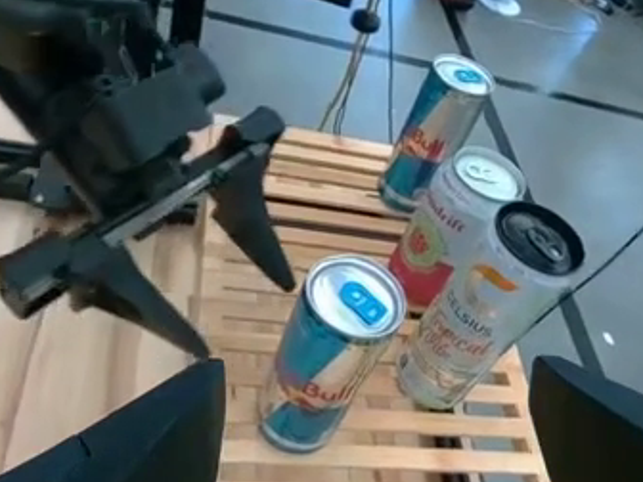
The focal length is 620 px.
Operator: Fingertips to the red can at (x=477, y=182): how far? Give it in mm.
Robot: 337 mm
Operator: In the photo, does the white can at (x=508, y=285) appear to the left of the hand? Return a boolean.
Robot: False
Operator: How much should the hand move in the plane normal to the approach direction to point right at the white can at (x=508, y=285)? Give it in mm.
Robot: Right 89 mm, then down 70 mm
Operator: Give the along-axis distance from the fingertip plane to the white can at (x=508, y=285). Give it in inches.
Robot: 8.6 in
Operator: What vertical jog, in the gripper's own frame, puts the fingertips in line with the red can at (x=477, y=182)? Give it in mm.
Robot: Down 36 mm
